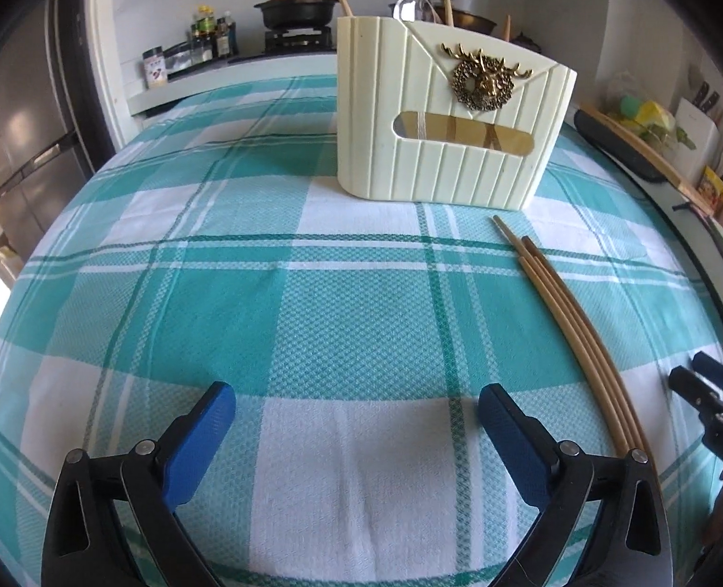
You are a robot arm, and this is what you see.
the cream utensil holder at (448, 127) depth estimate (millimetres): 150
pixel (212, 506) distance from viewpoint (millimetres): 78
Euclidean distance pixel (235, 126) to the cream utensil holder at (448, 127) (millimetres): 281
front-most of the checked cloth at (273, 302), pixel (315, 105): checked cloth at (273, 302)
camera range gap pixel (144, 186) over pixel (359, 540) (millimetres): 140
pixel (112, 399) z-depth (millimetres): 96
